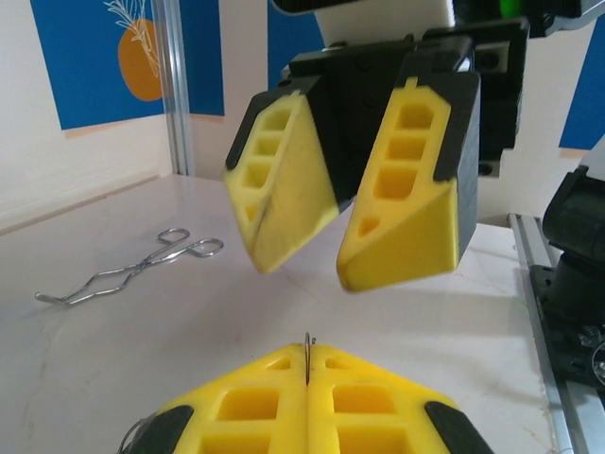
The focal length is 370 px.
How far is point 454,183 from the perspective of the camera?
9.4cm

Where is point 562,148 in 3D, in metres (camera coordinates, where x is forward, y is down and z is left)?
(0.599, -0.128, -0.423)

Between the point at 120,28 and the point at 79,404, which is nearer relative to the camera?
the point at 79,404

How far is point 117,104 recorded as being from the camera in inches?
28.85

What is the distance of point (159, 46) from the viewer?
31.64 inches

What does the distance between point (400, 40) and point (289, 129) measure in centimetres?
5.7

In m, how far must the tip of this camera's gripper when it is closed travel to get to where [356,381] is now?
0.024

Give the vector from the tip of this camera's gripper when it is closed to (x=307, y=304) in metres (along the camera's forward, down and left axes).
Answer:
(0.313, 0.050, -0.003)

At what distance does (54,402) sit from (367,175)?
0.314 m

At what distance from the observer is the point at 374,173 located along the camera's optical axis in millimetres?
105

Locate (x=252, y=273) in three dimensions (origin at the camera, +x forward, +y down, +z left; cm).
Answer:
(46.1, 5.8, 6.2)

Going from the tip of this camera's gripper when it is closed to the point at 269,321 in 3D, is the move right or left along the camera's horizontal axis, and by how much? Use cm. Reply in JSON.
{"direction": "left", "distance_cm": 3.5}

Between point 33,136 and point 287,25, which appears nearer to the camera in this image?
point 33,136

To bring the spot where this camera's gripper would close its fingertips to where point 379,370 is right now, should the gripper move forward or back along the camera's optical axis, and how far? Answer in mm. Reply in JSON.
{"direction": "back", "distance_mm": 17}

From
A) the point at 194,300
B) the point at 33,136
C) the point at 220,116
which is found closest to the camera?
the point at 194,300

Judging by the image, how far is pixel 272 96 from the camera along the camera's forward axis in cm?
14.3

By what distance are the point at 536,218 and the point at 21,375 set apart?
740 mm

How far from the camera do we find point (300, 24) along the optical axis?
69.7 centimetres

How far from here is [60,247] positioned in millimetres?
514

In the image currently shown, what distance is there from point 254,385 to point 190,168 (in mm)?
897

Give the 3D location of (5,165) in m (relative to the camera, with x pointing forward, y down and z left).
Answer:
(0.569, -0.095, 0.461)

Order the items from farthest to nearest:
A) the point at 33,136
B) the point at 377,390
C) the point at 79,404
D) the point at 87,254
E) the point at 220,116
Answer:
the point at 220,116, the point at 33,136, the point at 87,254, the point at 79,404, the point at 377,390

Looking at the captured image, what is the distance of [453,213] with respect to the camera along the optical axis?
0.097 metres

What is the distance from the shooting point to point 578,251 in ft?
1.097

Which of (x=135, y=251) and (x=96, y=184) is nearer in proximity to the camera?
(x=135, y=251)

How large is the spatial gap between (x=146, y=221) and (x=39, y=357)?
303 mm

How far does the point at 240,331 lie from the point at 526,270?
37.1 cm
